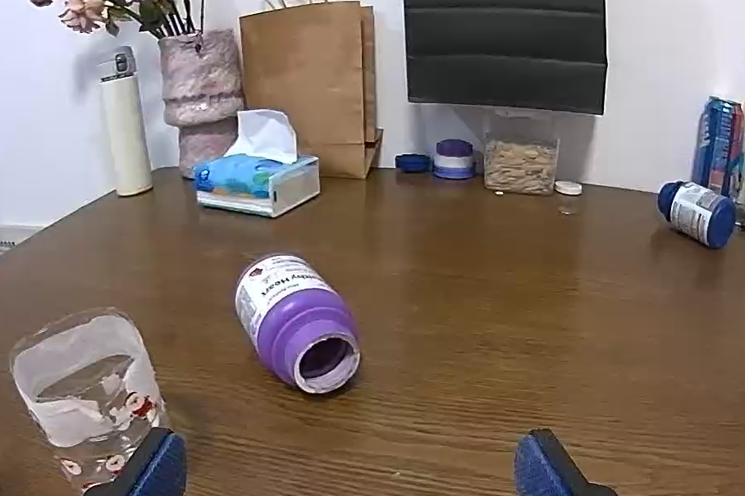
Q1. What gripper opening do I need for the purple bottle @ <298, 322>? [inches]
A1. 2.4 inches

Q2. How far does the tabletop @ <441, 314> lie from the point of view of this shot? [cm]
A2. 38.8 centimetres

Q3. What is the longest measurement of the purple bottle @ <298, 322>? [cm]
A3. 9.9 centimetres

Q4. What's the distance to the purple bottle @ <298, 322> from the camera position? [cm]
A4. 28.3 centimetres

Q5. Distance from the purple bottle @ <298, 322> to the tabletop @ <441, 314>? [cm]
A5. 14.6 centimetres

